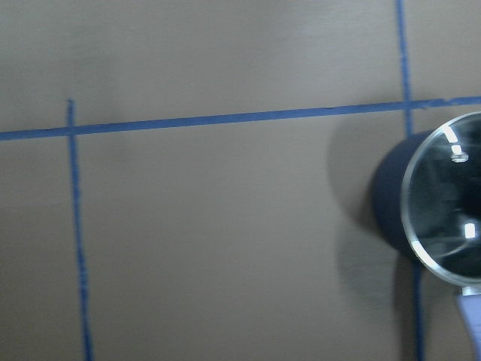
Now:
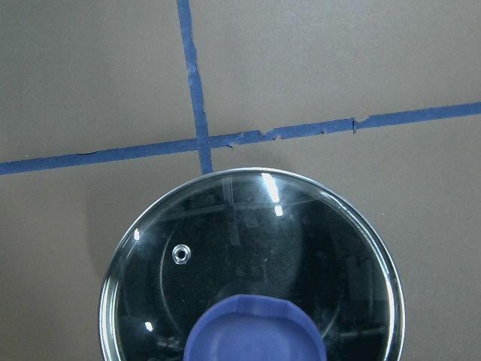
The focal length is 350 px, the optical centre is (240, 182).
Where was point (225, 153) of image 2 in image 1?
[420, 112]
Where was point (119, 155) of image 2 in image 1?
[351, 110]
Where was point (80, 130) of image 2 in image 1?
[326, 91]
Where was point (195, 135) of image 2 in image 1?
[401, 99]
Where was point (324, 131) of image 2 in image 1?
out of view
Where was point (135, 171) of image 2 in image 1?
[361, 121]
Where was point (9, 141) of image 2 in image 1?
[277, 96]
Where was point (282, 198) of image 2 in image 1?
out of view
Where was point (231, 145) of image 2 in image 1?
[423, 107]
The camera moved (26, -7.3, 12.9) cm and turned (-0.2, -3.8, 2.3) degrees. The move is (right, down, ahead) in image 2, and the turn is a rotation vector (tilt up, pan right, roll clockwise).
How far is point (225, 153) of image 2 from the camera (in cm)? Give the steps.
In image 1: (420, 112)
Lens distortion: small
Corrected for the turn = (420, 112) rotated by (0.2, 3.8, -2.3) degrees = (447, 100)
Shift in x = 447 − 225 = 222 px
Pixels from centre = 447 − 240 = 207 px
Depth = (focal length × move right − pixels from centre × move ahead) ÷ shift = (350 × 26 − 207 × 12.9) ÷ 222 = (9100 − 2670.3) ÷ 222 = 6429.7 ÷ 222 = 29.0 cm
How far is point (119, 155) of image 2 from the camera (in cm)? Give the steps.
In image 1: (351, 110)
Lens distortion: small
Corrected for the turn = (351, 110) rotated by (0.2, 3.8, -2.3) degrees = (374, 102)
Shift in x = 374 − 119 = 255 px
Pixels from centre = 374 − 240 = 134 px
Depth = (focal length × move right − pixels from centre × move ahead) ÷ shift = (350 × 26 − 134 × 12.9) ÷ 255 = (9100 − 1728.6) ÷ 255 = 7371.4 ÷ 255 = 28.9 cm
